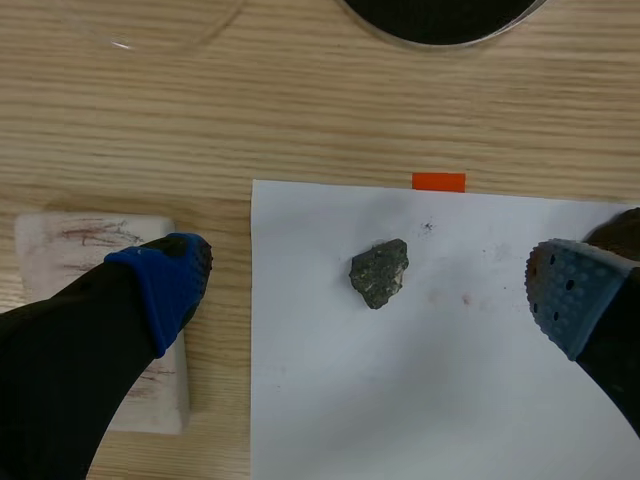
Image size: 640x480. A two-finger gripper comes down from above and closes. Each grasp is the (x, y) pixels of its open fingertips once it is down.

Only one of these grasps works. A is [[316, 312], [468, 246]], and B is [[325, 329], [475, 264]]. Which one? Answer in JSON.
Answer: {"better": "A", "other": "slips"}

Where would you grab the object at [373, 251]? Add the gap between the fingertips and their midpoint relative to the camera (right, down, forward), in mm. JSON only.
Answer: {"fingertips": [[356, 224], [411, 309]], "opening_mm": 43, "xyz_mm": [24, 8, 158]}

